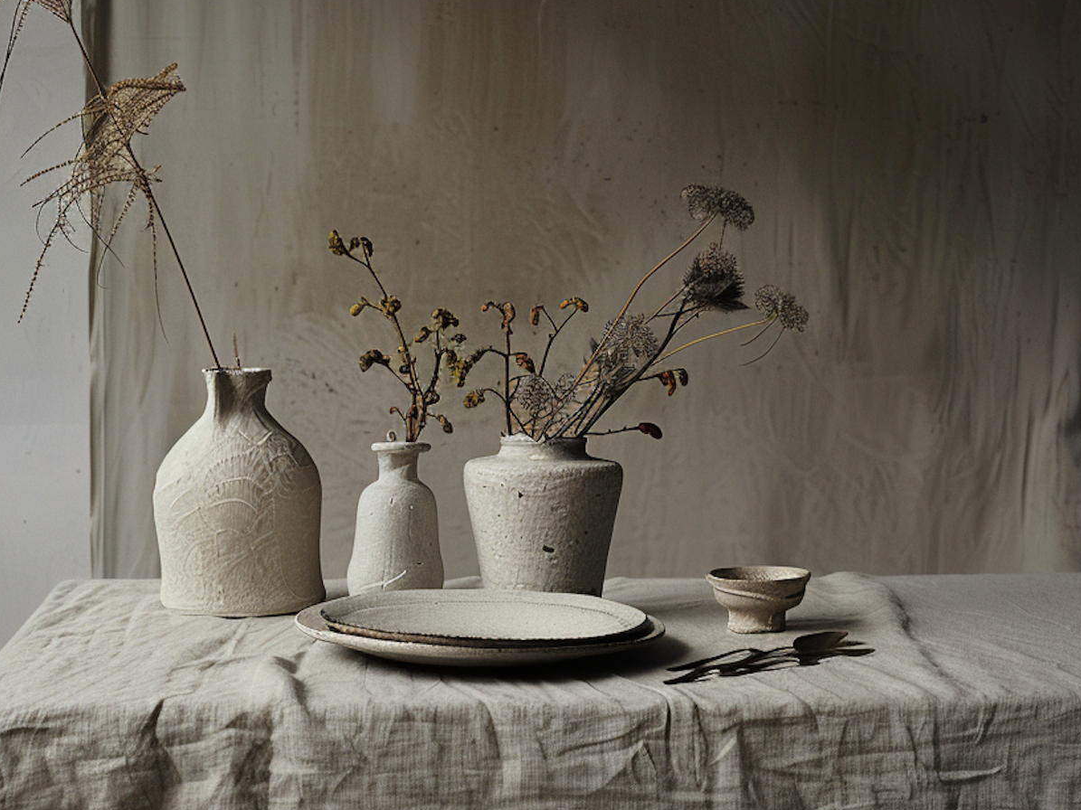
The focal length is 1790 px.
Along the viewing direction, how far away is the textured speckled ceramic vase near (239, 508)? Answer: 1.38 m
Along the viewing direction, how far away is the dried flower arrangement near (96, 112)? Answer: 1.43 m
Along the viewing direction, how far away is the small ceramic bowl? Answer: 1.34 m
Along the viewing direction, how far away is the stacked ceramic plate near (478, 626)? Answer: 1.32 m
